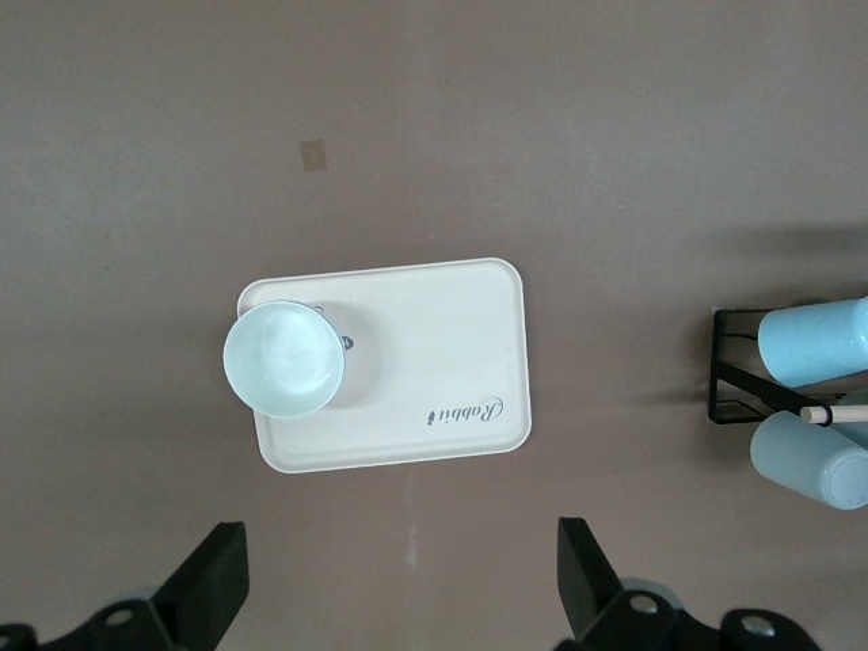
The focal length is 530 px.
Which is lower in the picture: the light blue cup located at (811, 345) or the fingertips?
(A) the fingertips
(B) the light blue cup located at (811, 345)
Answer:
(A) the fingertips
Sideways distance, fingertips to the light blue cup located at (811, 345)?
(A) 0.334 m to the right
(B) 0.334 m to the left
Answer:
(A) 0.334 m to the right
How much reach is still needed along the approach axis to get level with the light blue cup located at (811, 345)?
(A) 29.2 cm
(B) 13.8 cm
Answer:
(A) 29.2 cm
